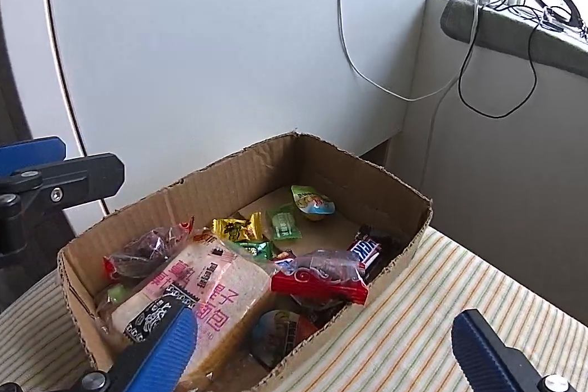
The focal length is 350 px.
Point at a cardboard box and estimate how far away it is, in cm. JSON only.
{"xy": [387, 274], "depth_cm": 22.0}
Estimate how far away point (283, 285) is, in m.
0.195
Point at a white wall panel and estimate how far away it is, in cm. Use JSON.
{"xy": [208, 3], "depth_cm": 26.8}
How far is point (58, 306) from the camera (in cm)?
22.9
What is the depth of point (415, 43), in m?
0.598
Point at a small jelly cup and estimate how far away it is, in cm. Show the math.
Pixel: (314, 204)
Edges: (290, 190), (330, 215)
Size in the image = √((330 - 290)² + (215 - 190)²) = 47 px
Physical size ≈ 4.4 cm
Distance = focal length × physical size / size in the image = 350 × 4.4 / 47 = 32.8 cm
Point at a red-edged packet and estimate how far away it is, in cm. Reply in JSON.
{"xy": [320, 280], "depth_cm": 19.4}
